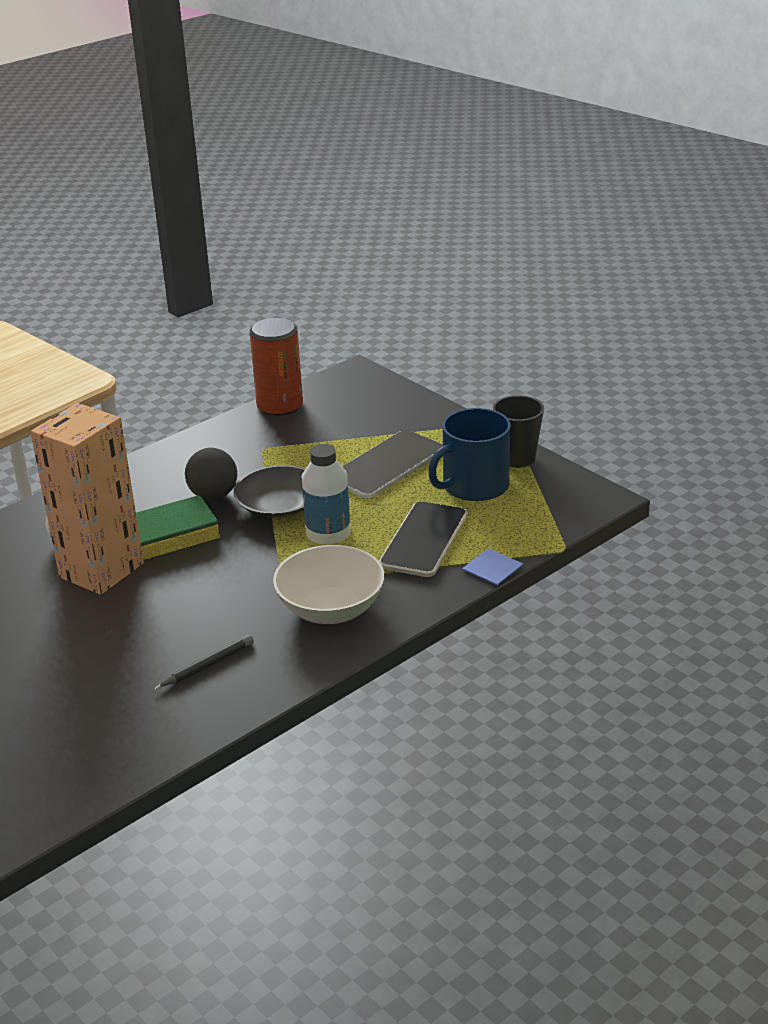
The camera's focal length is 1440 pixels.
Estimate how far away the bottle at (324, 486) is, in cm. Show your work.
Real size ≈ 12.3 cm
Opposite edges: (322, 444), (328, 543)
Size in the image = sqrt((328 - 322)^2 + (543 - 444)^2) = 99 px
Distance from the camera = focal length * real size / size in the image = 1440 * 12.3 / 99 = 178.9 cm
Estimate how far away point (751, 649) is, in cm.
267.5
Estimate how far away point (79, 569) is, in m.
1.666
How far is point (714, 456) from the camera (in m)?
3.248
